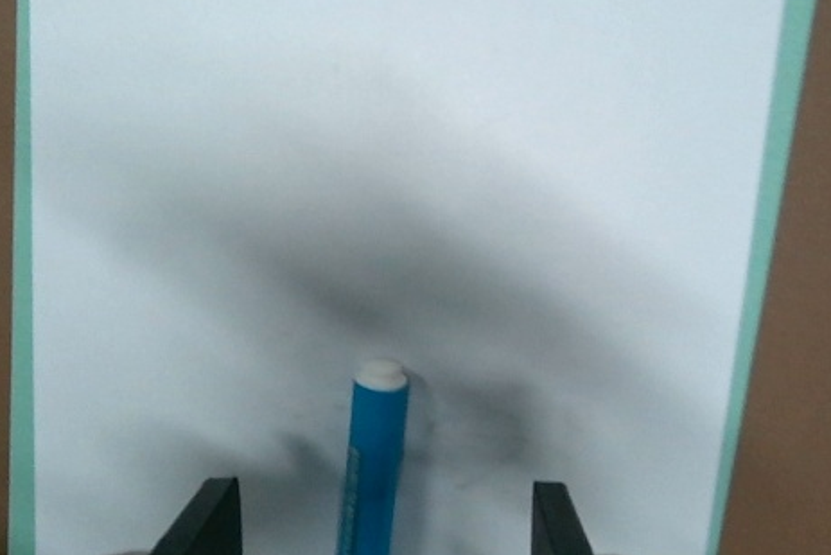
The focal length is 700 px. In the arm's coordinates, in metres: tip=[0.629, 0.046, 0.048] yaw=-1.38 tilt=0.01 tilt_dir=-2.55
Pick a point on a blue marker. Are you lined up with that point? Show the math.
Blue marker: pixel (383, 385)
Spot straight below the gripper: (397, 454)
Error right in the picture ≈ -0.004 m
Error up in the picture ≈ 0.020 m
Picture right, in the arm's axes = (cos(yaw), sin(yaw)) = (cos(-1.38), sin(-1.38)) = (0.190, -0.982)
Picture up, in the arm's axes = (-sin(yaw), cos(yaw)) = (0.982, 0.190)
Move = error right × picture right + error up × picture up = -0.004 × (0.190, -0.982) + 0.020 × (0.982, 0.190) = (0.019, 0.008) m
Goal = tip + move = (0.629, 0.046) + (0.019, 0.008) = (0.648, 0.054) m
Distance to move = √(0.019² + 0.008²) = 0.021 m
Lined up (within 0.02 m)? 0.021 ≥ 0.02, so no
